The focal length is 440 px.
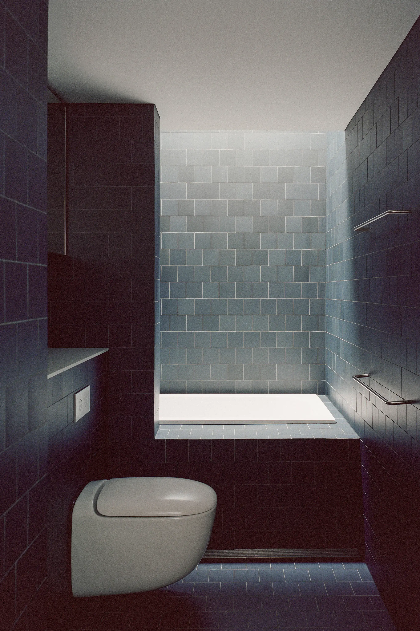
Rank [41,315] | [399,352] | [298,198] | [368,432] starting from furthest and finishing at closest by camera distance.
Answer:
[298,198] > [368,432] > [399,352] > [41,315]

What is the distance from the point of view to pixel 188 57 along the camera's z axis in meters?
2.21

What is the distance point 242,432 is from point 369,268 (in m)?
1.27

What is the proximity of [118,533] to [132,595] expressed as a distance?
1.88ft

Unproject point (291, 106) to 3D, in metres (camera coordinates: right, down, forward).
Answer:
(0.51, -1.31, 2.79)

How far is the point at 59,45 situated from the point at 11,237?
1.43 metres

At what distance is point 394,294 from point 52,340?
2034 mm

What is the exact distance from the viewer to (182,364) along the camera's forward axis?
12.5 feet

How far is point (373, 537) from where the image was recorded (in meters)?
2.47

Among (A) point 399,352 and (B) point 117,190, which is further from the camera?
(B) point 117,190

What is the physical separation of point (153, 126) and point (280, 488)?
2.37 meters

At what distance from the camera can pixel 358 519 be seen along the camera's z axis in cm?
269

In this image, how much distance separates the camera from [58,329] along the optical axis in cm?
285

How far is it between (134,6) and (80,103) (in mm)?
1095

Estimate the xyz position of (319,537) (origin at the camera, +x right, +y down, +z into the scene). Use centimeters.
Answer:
(67, 134, 269)

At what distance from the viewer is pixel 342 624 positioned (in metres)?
2.11

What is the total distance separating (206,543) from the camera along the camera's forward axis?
215 centimetres

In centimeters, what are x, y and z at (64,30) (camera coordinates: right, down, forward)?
(-66, -129, 201)

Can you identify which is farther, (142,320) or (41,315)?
(142,320)

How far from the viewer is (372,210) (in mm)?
2477

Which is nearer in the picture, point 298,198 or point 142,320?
point 142,320

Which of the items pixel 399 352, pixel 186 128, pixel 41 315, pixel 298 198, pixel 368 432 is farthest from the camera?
pixel 298 198

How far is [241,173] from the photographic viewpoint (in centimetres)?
375
